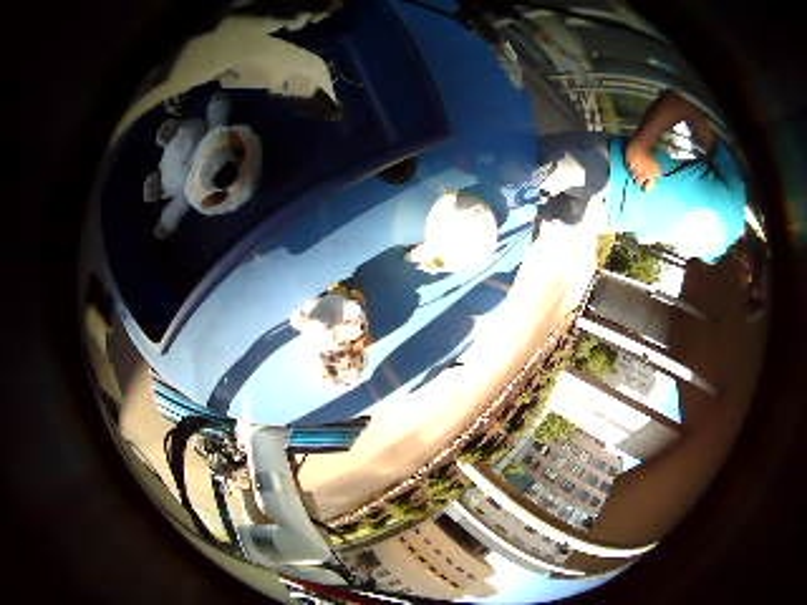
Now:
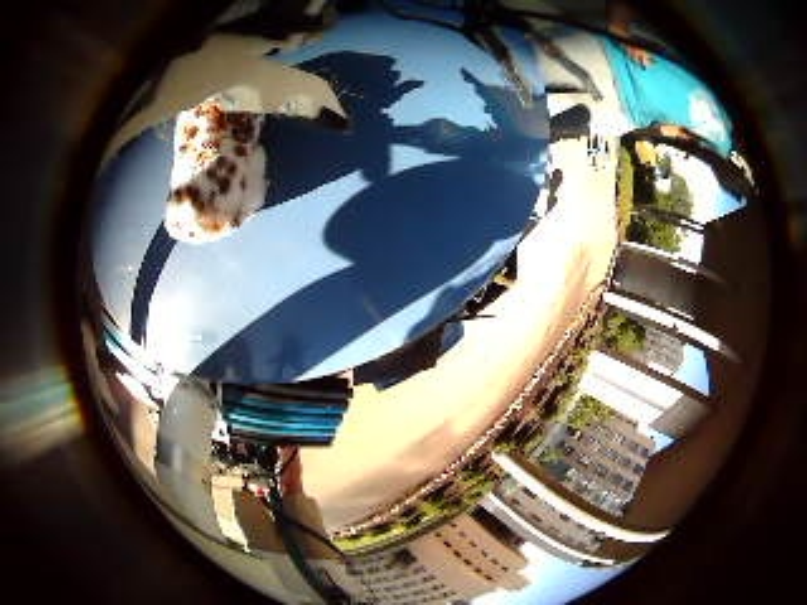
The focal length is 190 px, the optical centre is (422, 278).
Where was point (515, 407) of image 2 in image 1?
[482, 419]
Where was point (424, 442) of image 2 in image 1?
[396, 446]
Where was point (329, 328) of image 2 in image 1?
[373, 393]
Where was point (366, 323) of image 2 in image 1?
[391, 388]
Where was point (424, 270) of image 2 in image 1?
[424, 361]
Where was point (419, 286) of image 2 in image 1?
[420, 367]
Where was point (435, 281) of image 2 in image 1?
[429, 364]
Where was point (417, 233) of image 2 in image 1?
[423, 346]
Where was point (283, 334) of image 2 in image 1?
[351, 399]
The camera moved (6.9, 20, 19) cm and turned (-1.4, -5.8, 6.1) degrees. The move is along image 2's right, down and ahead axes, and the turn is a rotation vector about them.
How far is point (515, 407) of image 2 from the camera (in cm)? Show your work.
In image 1: (482, 419)
Lens distortion: too large to triangulate
Depth by eye ≈ 330.2 cm
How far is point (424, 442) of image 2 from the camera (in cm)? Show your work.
In image 1: (396, 446)
Lens distortion: too large to triangulate
Depth by eye ≈ 196.3 cm
